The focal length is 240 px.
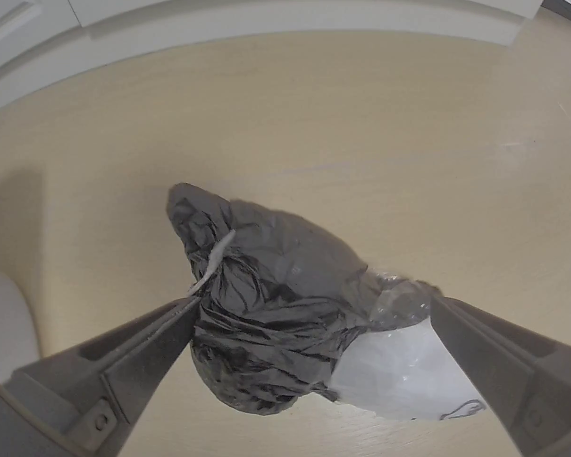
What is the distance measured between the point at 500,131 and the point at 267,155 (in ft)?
0.99

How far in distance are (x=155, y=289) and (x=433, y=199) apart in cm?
25.8

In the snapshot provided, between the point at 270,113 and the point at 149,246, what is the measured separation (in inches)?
7.08

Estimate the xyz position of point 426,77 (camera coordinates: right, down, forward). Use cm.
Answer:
(19.5, -20.4, 26.2)

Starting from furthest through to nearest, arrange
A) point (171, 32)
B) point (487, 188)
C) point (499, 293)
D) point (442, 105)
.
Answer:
point (171, 32)
point (442, 105)
point (487, 188)
point (499, 293)

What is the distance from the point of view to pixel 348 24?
0.29 metres

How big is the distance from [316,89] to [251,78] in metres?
0.08

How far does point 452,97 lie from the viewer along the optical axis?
0.25m

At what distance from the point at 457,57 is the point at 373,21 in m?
0.16

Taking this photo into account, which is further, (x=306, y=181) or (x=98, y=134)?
(x=98, y=134)

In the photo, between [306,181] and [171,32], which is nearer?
[306,181]

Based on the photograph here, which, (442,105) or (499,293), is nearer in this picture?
(499,293)

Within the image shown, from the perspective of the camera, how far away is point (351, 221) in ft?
0.67

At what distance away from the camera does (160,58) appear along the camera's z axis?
0.971 feet

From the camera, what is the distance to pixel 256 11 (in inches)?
10.31

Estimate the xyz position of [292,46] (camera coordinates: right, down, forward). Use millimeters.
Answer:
(6, -257, 288)

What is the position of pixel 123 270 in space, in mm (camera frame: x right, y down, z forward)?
(-142, 41, 199)

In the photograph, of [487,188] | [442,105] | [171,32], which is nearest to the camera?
[487,188]

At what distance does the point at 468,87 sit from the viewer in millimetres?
254

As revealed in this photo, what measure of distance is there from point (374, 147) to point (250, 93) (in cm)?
15.8

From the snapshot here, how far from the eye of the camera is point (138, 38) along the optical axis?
27.2 cm

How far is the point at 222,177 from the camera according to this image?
22.3 centimetres

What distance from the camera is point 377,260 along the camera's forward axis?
19.2 centimetres
